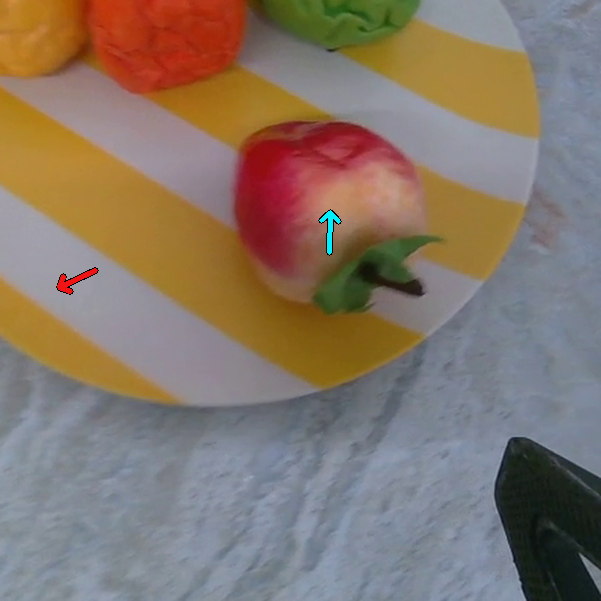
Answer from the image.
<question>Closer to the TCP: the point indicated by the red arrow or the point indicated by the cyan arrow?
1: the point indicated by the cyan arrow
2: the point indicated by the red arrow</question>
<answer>1</answer>
